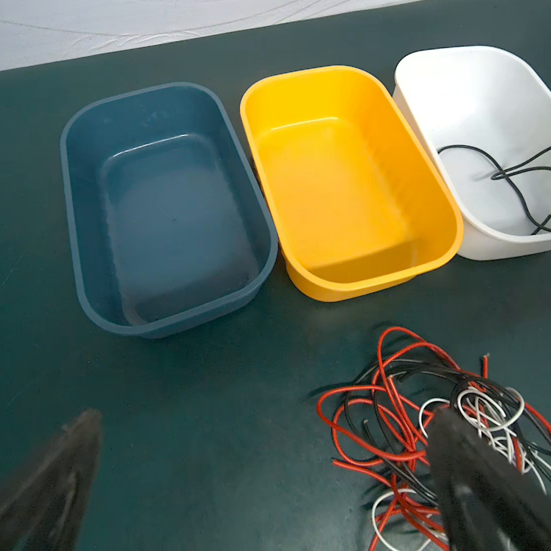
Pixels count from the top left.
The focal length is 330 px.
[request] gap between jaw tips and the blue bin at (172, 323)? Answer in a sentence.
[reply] From the fingertips, the distance to the blue bin at (172, 323) comes to 16.7 centimeters.
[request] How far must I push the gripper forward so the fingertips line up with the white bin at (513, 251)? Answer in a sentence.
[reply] Looking down the gripper's axis, the fingertips are behind the white bin at (513, 251) by 21.5 centimeters.
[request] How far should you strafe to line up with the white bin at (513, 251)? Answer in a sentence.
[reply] The left-right offset of the white bin at (513, 251) with respect to the end effector is 23.6 centimeters to the right.
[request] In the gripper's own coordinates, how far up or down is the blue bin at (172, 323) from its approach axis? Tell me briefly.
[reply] It's 7.4 centimeters down in the gripper's frame.
